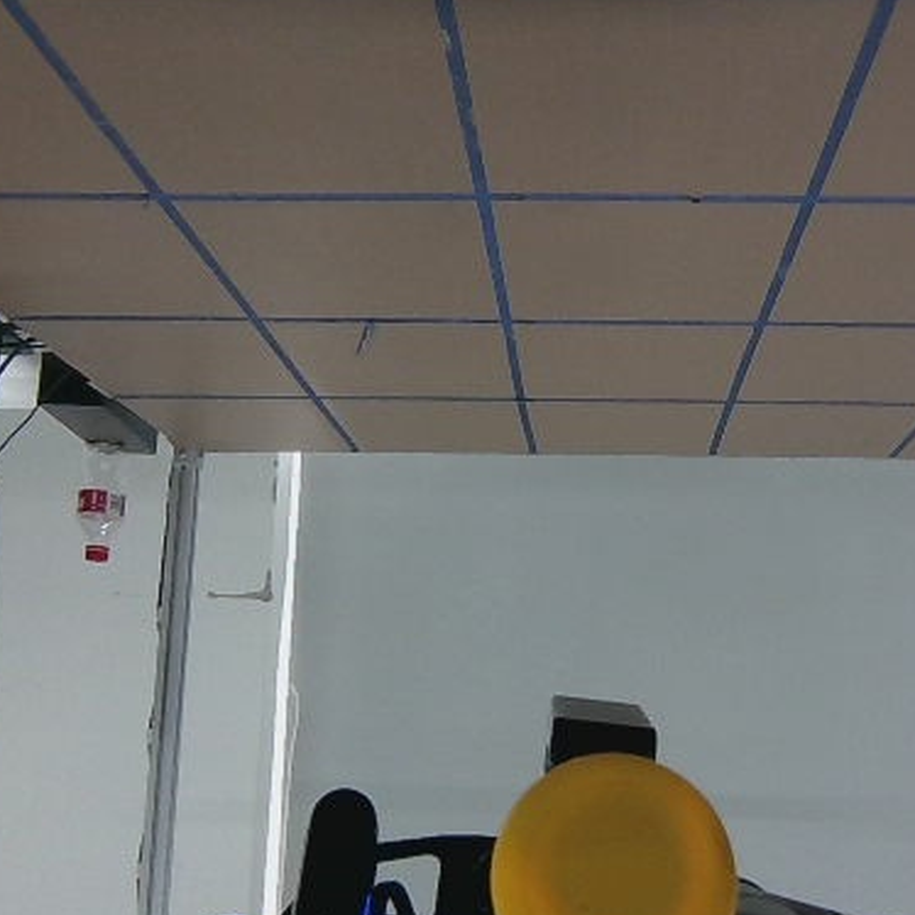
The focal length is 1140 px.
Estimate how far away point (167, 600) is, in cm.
147.8
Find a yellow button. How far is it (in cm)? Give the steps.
Location: (612, 862)
Edges: (490, 881), (735, 881)
Size in pixels = 735 - 490 = 245 px
Physical size ≈ 3.8 cm
Distance = focal length * physical size / size in pixels = 1140 * 3.8 / 245 = 17.7 cm
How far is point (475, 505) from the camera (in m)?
2.623
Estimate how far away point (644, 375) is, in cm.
121.5
